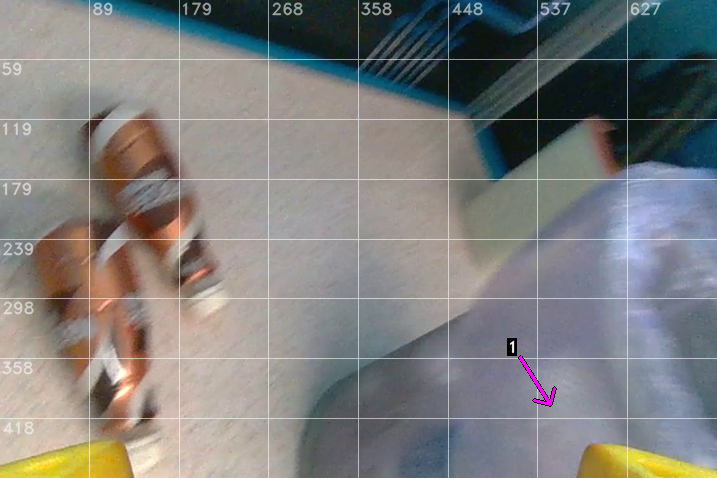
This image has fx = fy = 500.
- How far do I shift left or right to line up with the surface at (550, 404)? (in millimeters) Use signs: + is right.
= 87
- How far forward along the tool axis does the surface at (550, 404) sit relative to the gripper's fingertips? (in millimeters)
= 104
